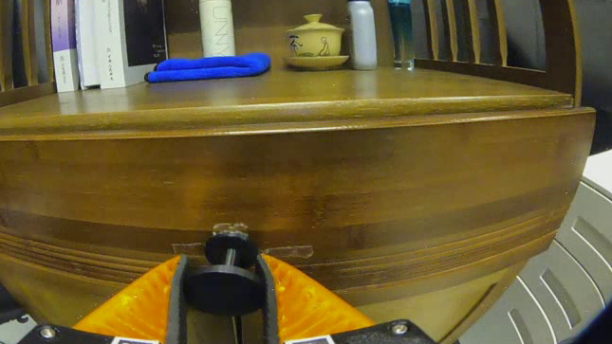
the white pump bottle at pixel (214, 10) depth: 329 millimetres
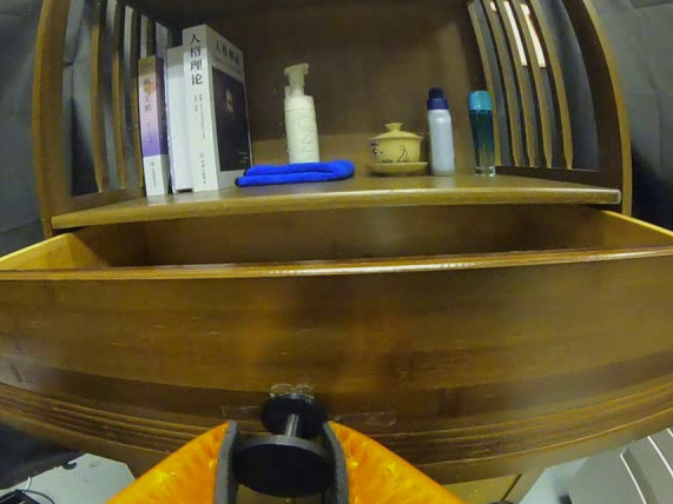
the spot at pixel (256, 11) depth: 535 millimetres
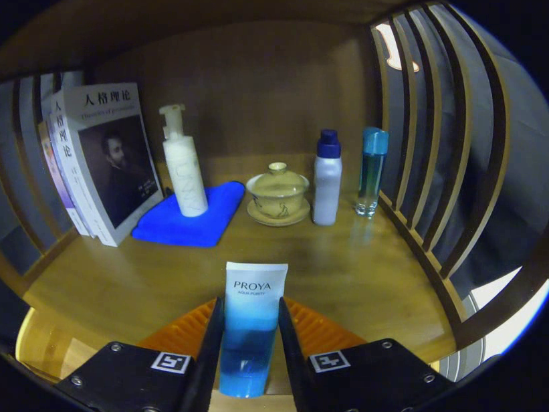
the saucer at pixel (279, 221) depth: 274 millimetres
